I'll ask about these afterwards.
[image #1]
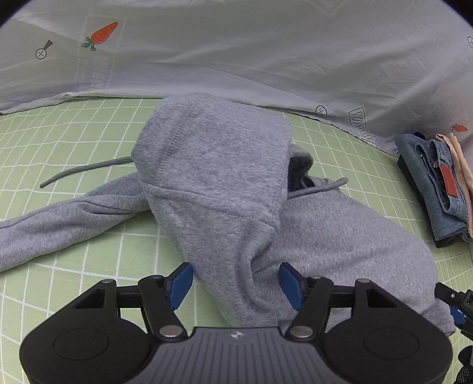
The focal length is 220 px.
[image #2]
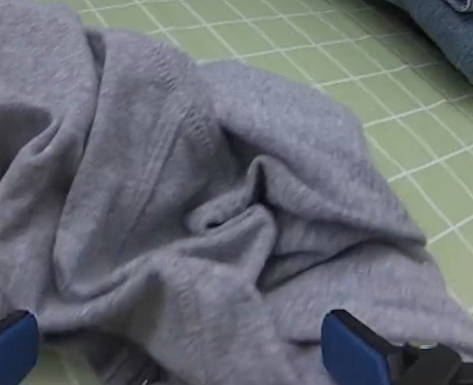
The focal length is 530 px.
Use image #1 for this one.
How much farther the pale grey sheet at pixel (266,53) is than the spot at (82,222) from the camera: 6 inches.
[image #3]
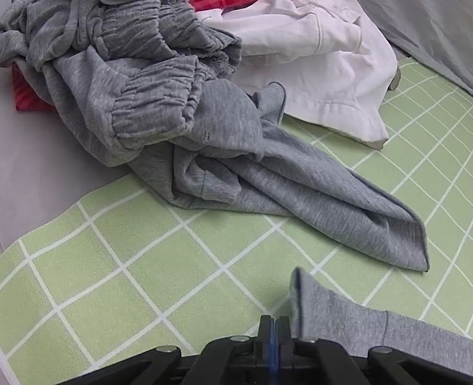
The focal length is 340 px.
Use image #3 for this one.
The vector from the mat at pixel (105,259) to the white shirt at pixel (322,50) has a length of 9 inches.
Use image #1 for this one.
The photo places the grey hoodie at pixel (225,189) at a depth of 5 inches.
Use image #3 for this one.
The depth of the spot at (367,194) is 9 inches.
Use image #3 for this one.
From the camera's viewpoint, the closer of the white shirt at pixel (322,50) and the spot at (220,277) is the spot at (220,277).
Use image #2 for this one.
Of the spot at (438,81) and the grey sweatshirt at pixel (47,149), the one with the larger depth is the spot at (438,81).
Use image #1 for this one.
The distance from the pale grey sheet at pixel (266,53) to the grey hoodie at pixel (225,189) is 14 inches.
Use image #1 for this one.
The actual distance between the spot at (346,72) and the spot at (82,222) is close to 19 inches.
